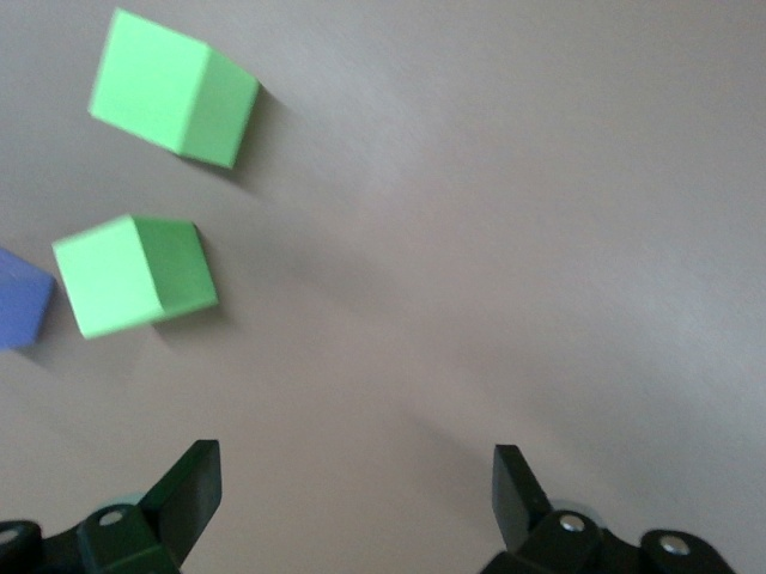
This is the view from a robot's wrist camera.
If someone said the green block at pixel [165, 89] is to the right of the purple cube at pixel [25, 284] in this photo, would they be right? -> Yes.
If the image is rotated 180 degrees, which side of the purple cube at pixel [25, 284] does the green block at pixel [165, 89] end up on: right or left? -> Left.
